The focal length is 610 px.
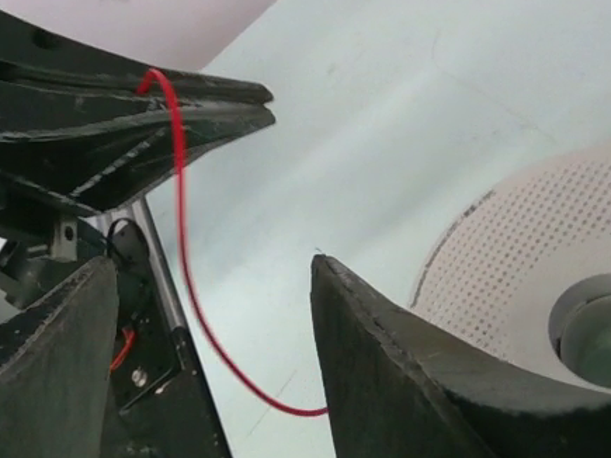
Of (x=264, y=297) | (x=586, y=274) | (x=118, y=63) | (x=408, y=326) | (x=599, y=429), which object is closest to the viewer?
(x=599, y=429)

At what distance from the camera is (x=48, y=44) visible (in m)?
0.184

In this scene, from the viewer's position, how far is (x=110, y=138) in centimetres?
19.6

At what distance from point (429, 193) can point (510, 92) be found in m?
0.096

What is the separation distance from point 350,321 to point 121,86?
0.128m

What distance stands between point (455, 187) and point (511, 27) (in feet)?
0.482

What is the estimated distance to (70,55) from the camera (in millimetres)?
185

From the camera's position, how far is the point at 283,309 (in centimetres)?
48.1

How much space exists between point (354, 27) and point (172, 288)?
1.020 feet

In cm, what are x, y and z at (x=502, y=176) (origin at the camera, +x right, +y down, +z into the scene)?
(13.3, -3.7, 43.7)

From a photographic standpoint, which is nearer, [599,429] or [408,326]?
[599,429]

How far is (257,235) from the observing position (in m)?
0.534

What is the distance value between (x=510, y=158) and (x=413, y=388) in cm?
39.3

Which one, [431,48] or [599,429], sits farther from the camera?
[431,48]

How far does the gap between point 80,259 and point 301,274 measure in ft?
0.606

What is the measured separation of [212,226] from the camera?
0.572 m

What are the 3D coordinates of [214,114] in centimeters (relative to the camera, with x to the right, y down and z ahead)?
(-3.1, -3.9, 20.3)

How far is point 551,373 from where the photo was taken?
29.8 centimetres

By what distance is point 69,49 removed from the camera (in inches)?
7.33

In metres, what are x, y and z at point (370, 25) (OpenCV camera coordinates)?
(0.061, -0.196, 0.587)

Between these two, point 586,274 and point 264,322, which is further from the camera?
point 264,322

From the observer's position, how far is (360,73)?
56.4cm

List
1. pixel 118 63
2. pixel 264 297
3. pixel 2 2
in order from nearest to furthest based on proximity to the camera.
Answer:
pixel 118 63
pixel 264 297
pixel 2 2
